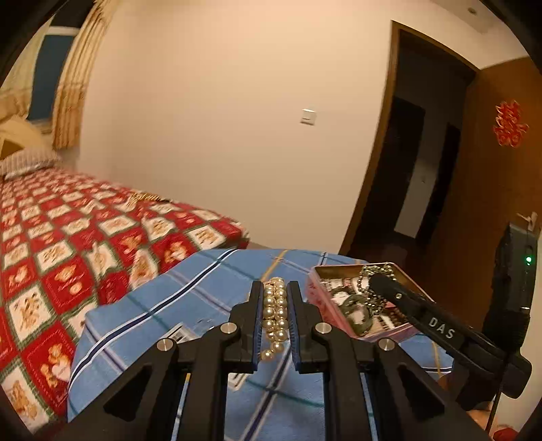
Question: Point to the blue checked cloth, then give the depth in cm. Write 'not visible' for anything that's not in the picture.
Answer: column 210, row 288, 28.2 cm

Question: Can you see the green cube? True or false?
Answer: false

